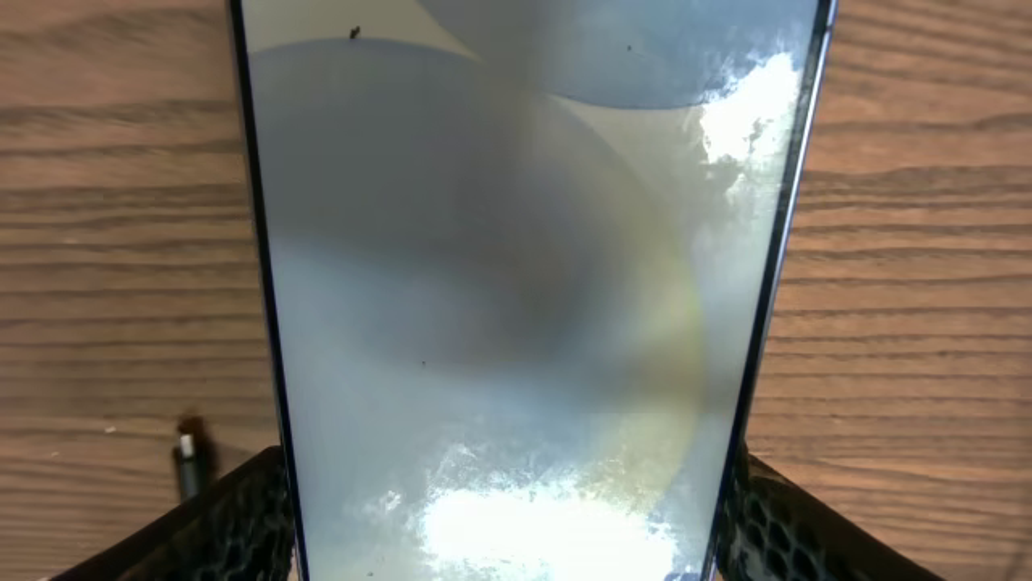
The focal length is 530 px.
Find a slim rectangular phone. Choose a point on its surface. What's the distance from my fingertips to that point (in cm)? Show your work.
Where the fingertips would meet: at (512, 477), depth ≈ 9.5 cm
Slim rectangular phone: at (524, 155), depth ≈ 6.6 cm
Ahead = object depth - fingertip depth = 6.6 - 9.5 = -2.9 cm
Right of the fingertips ≈ 0.2 cm
Down from the fingertips ≈ -5.1 cm
Straight-line distance = sqrt(ahead^2 + right^2 + down^2) = sqrt((-2.9)^2 + 0.2^2 + (-5.1)^2) = 5.9 cm
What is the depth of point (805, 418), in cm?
17.5
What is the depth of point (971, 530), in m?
0.209
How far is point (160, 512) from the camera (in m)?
0.167
